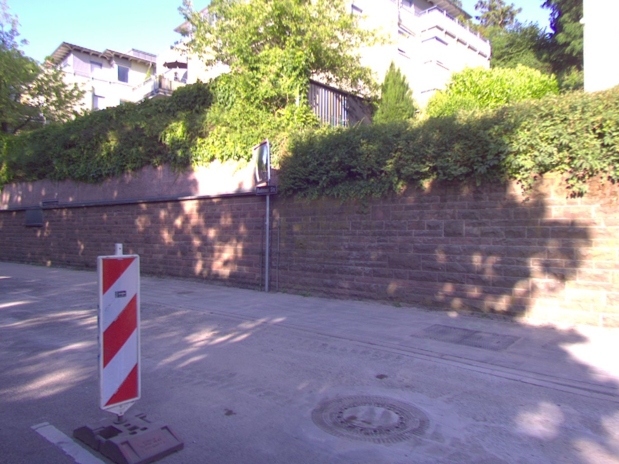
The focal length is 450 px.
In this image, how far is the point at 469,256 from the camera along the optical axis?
7.54 metres

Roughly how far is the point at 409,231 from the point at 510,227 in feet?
5.78

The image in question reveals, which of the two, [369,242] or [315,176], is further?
[315,176]

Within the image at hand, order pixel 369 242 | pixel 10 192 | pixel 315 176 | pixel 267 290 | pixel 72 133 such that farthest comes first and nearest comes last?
1. pixel 10 192
2. pixel 72 133
3. pixel 267 290
4. pixel 315 176
5. pixel 369 242

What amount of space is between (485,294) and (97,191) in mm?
14937

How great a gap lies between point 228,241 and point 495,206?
661 cm

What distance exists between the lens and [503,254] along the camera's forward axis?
7.14 m

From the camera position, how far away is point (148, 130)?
1473 centimetres

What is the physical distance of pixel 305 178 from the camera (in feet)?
32.2

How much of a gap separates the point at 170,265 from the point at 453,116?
879 cm

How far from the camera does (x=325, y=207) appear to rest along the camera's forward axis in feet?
31.4

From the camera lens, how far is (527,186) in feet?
23.0

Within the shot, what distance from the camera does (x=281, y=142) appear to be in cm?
1124

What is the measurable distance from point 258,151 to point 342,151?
7.00 ft

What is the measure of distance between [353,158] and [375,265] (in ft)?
7.07

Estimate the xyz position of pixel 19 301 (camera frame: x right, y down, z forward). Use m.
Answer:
(-6.11, 1.42, 9.40)

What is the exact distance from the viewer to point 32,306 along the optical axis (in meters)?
8.73

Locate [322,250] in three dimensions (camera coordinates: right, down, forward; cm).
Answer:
(27, 37, 956)

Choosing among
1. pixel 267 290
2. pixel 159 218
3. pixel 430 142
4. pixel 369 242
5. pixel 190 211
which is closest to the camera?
pixel 430 142

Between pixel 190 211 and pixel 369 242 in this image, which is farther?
pixel 190 211

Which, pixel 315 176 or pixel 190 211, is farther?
pixel 190 211

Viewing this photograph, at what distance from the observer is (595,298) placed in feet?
20.9

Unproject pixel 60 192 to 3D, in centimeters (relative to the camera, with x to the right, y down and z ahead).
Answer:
(-1052, -162, 1875)
